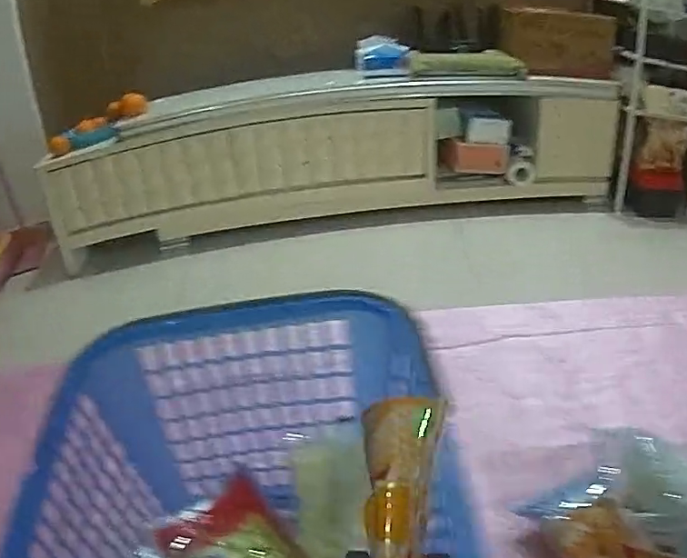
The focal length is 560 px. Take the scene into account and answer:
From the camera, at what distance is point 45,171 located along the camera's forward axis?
141.2cm

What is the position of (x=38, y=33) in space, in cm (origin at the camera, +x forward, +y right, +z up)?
(153.0, -100.0, 87.9)

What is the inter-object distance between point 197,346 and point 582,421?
0.260 m

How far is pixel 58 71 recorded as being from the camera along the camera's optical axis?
1608 millimetres

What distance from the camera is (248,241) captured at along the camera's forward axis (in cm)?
159.5

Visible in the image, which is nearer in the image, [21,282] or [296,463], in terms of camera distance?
[296,463]

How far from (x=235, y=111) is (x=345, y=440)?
4.219 ft

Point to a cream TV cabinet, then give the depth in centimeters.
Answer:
[329,147], 150.6 centimeters

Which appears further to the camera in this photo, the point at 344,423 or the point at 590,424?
the point at 590,424

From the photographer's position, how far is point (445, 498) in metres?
0.171

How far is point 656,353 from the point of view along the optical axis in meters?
0.407

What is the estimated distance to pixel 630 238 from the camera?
1490 millimetres

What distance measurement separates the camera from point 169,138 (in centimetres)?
143.3

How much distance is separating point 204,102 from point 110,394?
4.493 ft

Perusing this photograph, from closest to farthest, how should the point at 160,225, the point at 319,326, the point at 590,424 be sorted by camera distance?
the point at 319,326, the point at 590,424, the point at 160,225

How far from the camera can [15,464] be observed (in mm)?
365

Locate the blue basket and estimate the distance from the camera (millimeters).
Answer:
(220, 358), 283 millimeters

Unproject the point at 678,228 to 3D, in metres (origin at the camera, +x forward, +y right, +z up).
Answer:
(1.549, 1.042, 0.217)

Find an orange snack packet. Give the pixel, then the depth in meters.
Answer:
(398, 529), 0.098 meters

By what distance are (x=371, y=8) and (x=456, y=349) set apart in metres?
1.517
